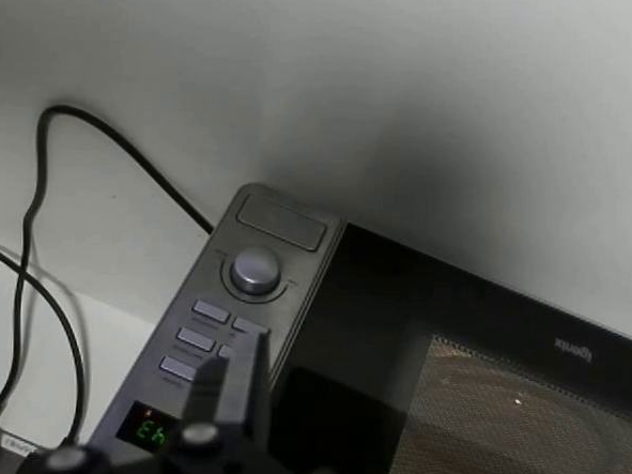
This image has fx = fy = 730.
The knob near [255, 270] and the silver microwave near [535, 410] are 0.20m apart.
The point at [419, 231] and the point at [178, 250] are 0.24m apart.
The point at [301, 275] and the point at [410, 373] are 0.10m apart.
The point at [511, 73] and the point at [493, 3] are 0.04m apart.
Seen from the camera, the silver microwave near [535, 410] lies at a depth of 0.46m.
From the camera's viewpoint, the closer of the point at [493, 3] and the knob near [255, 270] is the point at [493, 3].
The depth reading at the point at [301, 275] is 0.49m.
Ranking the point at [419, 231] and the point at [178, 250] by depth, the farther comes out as the point at [178, 250].
